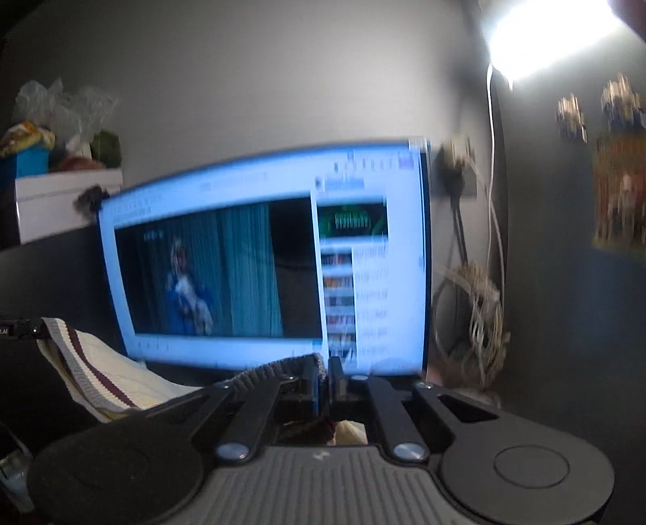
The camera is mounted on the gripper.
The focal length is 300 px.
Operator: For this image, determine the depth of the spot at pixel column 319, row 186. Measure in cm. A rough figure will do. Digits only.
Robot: 39
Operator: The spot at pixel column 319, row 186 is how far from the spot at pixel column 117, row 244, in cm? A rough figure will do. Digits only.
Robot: 41
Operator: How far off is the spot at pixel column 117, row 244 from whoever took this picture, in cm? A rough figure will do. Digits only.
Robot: 48
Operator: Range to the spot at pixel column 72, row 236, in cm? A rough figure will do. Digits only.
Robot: 45
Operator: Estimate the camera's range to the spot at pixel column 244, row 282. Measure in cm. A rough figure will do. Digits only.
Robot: 45
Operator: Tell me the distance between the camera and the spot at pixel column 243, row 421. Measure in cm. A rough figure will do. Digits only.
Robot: 7
